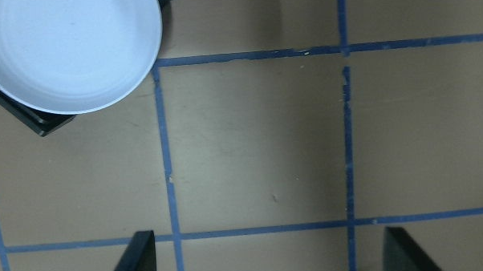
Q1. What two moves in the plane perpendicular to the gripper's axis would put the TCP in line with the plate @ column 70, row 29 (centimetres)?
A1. You'd move 20.9 cm left and 11.4 cm up.

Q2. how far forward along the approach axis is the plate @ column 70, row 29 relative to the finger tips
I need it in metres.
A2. 0.286 m forward.

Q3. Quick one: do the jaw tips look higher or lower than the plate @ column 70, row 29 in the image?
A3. The jaw tips are lower in the image.

